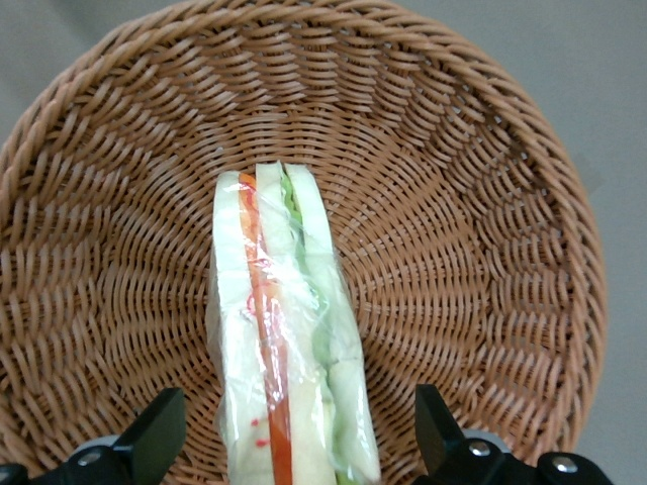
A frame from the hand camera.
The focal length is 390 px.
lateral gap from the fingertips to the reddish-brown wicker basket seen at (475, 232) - Right: 9.7 cm.
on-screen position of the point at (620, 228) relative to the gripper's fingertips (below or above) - Above.
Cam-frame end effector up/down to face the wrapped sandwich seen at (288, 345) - Up.
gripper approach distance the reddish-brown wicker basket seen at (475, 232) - 6.6 cm.
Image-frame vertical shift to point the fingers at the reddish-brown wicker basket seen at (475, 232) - Up.
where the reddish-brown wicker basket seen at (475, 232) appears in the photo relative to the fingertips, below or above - Above.
